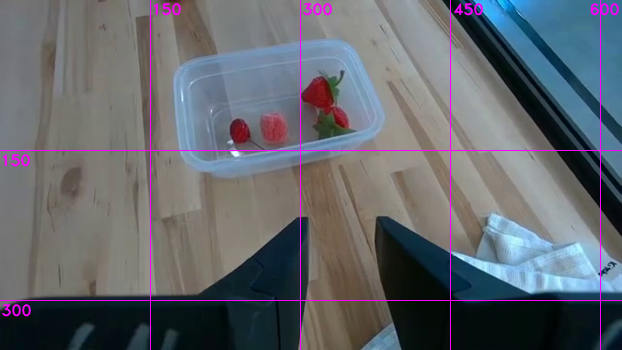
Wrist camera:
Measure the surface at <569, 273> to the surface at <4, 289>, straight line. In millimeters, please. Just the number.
443
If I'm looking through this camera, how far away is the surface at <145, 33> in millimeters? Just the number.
373
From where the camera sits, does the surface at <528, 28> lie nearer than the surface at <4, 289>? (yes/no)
no
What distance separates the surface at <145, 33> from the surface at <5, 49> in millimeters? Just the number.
145
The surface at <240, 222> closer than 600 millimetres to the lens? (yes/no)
yes
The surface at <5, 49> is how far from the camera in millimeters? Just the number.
346
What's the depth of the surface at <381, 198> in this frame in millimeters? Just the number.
297
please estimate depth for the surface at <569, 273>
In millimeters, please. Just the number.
253
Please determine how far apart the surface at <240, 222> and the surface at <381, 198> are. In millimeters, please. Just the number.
131
